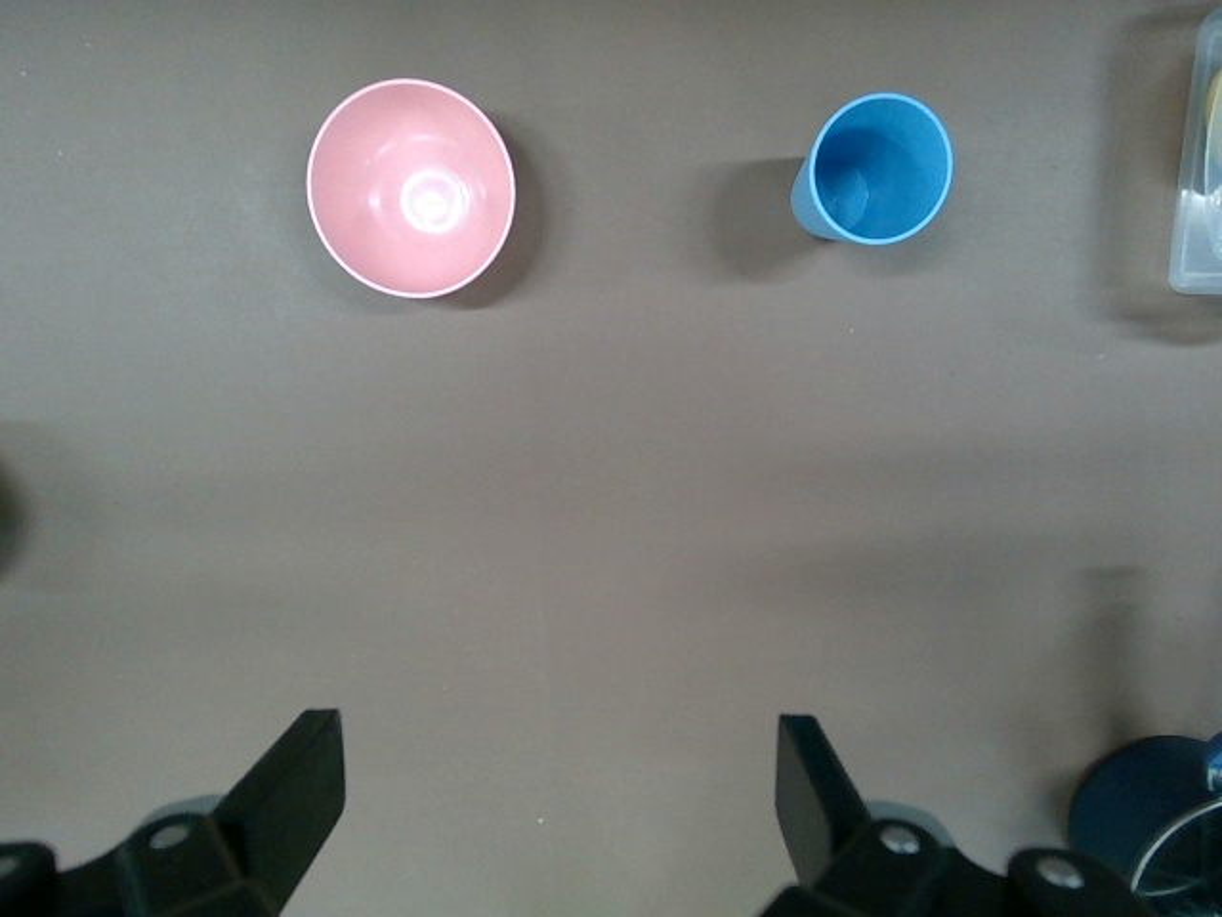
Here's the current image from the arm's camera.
Moving the pink bowl at (409, 176) toward the blue cup at (871, 186): is that a move to the left or to the right in this view?
Right

Looking at this image, is the pink bowl at (409, 176) too wide for a gripper whose fingers open to 8.1 inches? True or false?
False

